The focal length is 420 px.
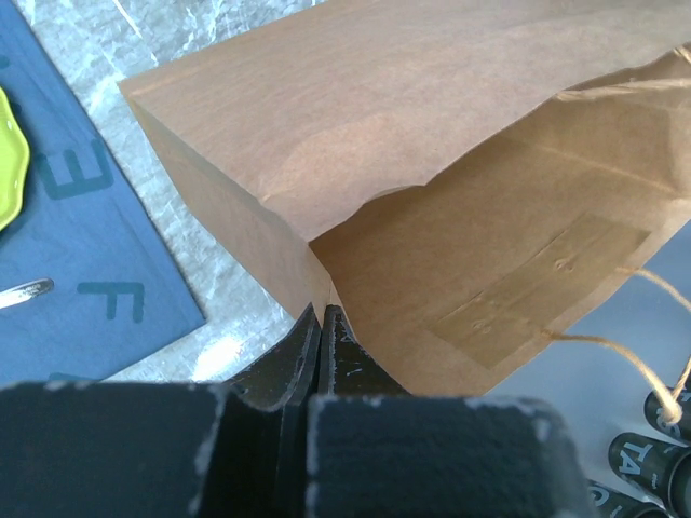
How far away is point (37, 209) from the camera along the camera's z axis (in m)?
0.365

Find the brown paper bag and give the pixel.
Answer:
(432, 162)

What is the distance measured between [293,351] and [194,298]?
0.343m

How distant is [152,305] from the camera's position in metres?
0.393

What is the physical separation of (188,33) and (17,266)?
26.5 cm

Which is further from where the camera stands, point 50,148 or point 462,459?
point 50,148

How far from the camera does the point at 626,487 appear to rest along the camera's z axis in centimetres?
57.7

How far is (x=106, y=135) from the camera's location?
1.266ft

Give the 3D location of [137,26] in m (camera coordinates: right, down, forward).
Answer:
(-0.194, -0.221, 0.393)

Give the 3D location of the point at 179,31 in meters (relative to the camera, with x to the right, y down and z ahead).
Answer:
(-0.159, -0.223, 0.405)

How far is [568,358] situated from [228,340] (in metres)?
0.447

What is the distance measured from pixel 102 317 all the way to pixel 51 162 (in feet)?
0.473

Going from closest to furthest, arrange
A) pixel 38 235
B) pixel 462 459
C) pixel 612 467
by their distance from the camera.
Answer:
1. pixel 462 459
2. pixel 38 235
3. pixel 612 467

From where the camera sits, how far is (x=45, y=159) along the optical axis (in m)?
0.367

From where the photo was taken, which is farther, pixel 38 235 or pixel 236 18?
pixel 236 18

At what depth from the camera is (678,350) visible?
638mm

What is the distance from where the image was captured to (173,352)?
408mm

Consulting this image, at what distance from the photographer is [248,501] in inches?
1.88
